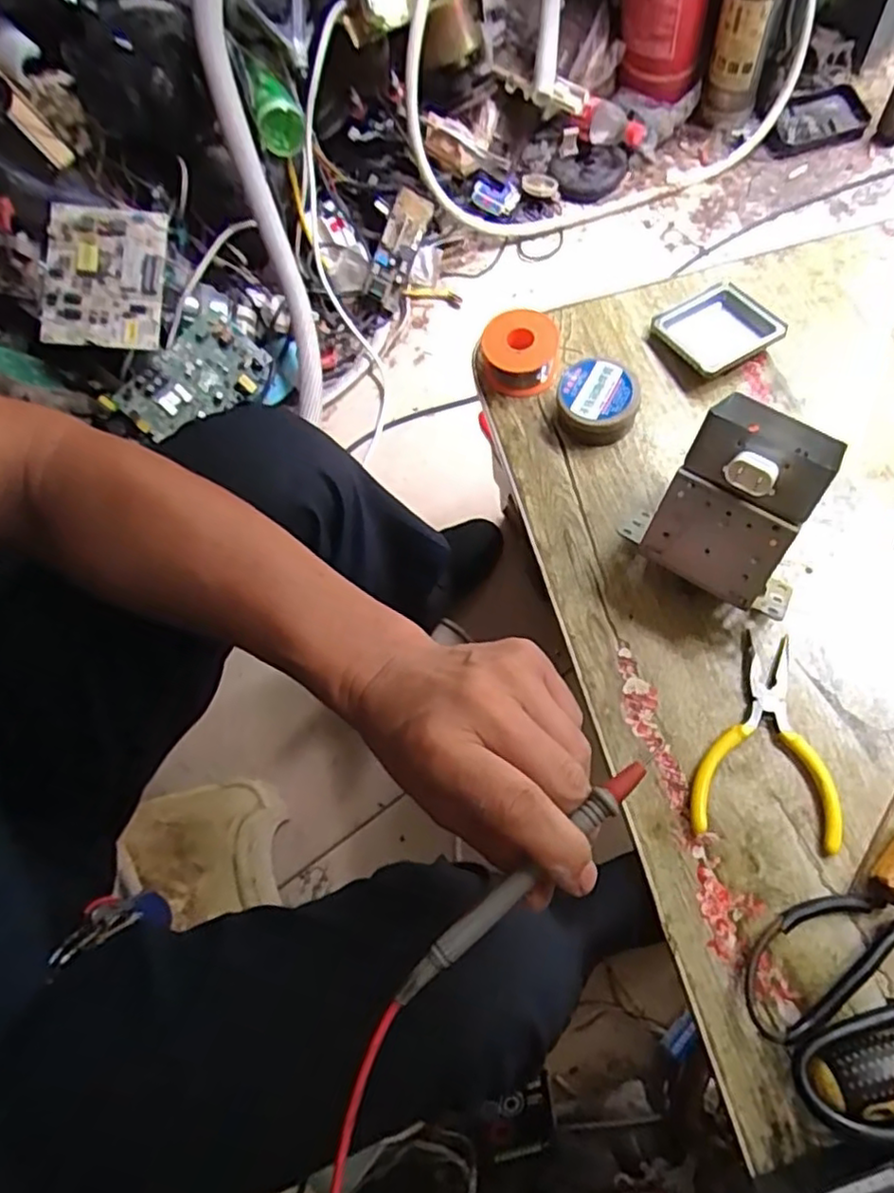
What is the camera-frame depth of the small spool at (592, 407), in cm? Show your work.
Edges: (597, 358), (597, 446)
Actual size parallel to the image plane ≈ 6.0 cm
Size in the image = 446 − 358 = 88 px
Focal length ≈ 660 px
Distance from the camera = focal length × actual size / size in the image = 660 × 6.0 / 88 = 45.0 cm
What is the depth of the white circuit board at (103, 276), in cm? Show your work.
Edges: (103, 206), (103, 349)
Actual size parallel to the image plane ≈ 19.4 cm
Size in the image = 349 − 206 = 143 px
Distance from the camera = focal length × actual size / size in the image = 660 × 19.4 / 143 = 89.5 cm
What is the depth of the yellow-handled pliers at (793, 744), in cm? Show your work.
Edges: (748, 630), (831, 857)
Actual size parallel to the image plane ≈ 13.9 cm
Size in the image = √((831 − 748)² + (857 − 630)²) = 242 px
Distance from the camera = focal length × actual size / size in the image = 660 × 13.9 / 242 = 37.9 cm
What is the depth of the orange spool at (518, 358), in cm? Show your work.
Edges: (518, 309), (518, 397)
Actual size parallel to the image plane ≈ 6.3 cm
Size in the image = 397 − 309 = 88 px
Distance from the camera = focal length × actual size / size in the image = 660 × 6.3 / 88 = 47.2 cm
